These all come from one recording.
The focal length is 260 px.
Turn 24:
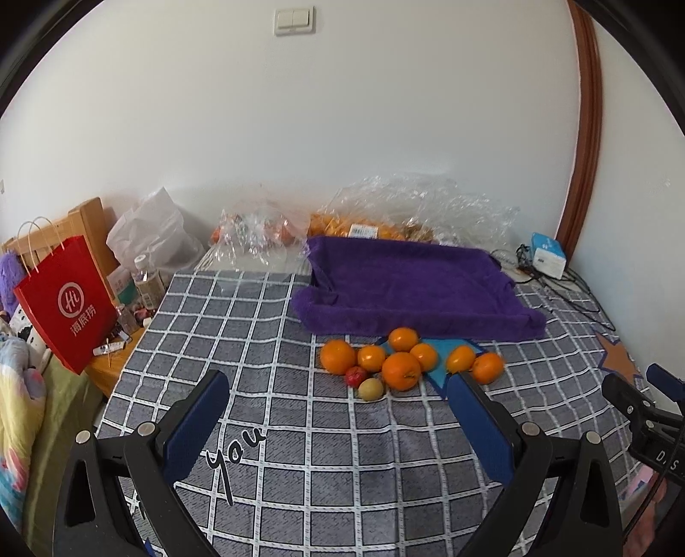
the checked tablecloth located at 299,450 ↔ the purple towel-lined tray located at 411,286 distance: 11.8 inches
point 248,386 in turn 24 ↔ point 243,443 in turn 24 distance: 2.8 inches
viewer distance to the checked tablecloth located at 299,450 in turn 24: 8.2 inches
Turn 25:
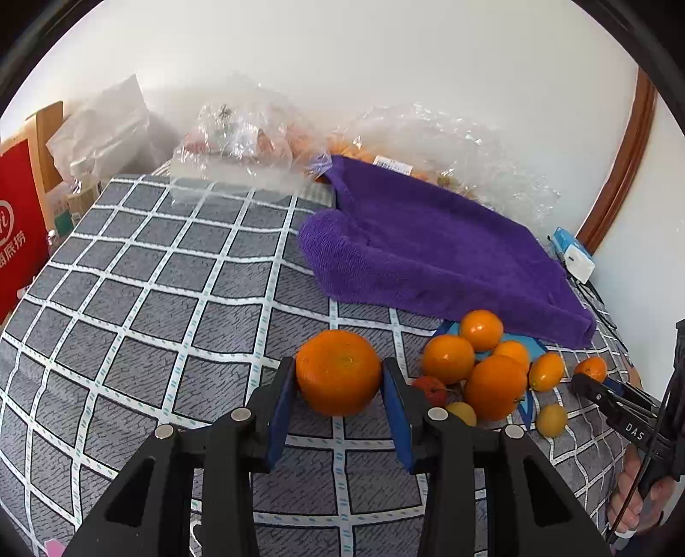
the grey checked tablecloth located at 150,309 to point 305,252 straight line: 4.2 inches
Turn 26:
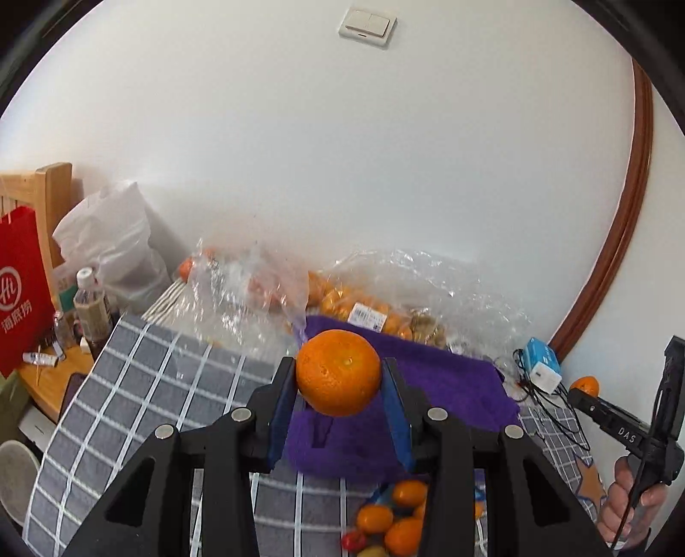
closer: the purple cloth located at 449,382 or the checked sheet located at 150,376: The checked sheet
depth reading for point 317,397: 4.0 inches
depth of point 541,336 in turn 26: 23.5 inches
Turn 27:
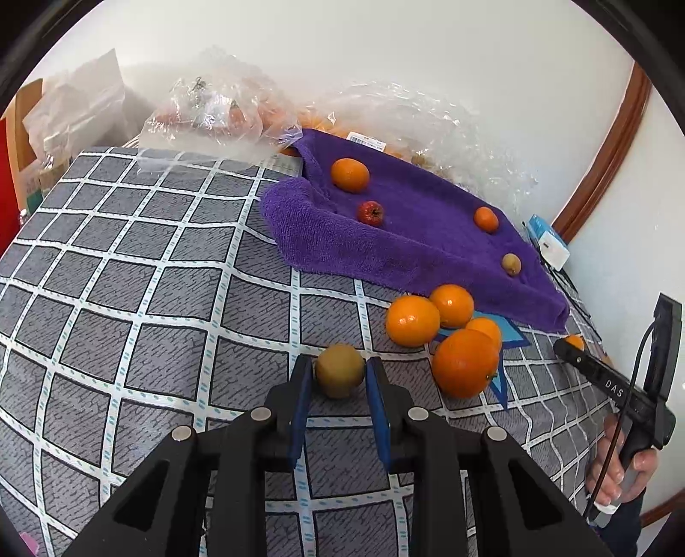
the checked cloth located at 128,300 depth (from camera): 4.2 inches
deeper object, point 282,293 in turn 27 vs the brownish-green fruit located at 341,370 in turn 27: Point 282,293 in turn 27
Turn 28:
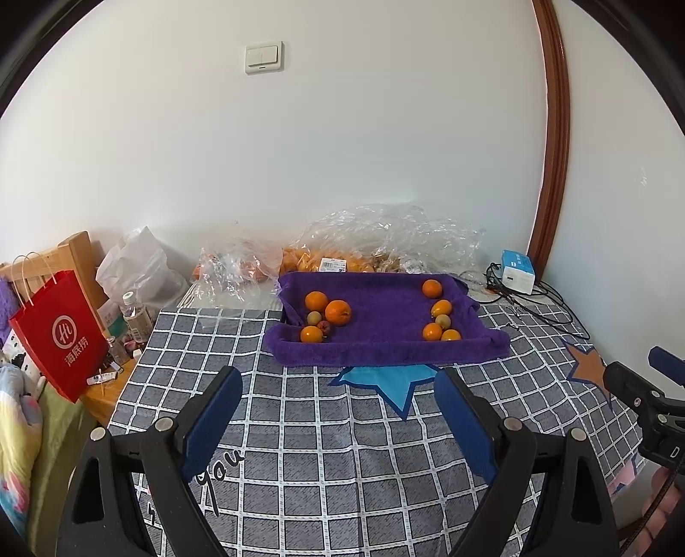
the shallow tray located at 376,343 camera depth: 13.8 inches
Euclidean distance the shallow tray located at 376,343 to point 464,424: 10.7 inches
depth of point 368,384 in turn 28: 13.3 inches
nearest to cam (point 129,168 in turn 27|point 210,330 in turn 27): Point 210,330 in turn 27
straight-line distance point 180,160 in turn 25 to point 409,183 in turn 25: 10.8 inches
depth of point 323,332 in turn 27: 5.6 inches
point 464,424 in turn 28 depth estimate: 3.1 inches
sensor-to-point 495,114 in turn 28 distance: 18.6 inches
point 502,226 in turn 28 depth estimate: 25.1 inches
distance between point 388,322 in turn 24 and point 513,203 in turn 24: 21.6 inches
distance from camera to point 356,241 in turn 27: 6.1 inches
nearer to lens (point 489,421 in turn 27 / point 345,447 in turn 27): Point 345,447 in turn 27
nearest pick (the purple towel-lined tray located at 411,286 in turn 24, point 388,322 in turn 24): Point 388,322 in turn 24
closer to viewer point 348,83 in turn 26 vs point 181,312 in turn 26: Point 181,312 in turn 26
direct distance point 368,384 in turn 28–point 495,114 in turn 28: 28.1 inches
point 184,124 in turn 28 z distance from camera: 18.1 inches
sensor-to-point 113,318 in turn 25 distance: 4.5 inches
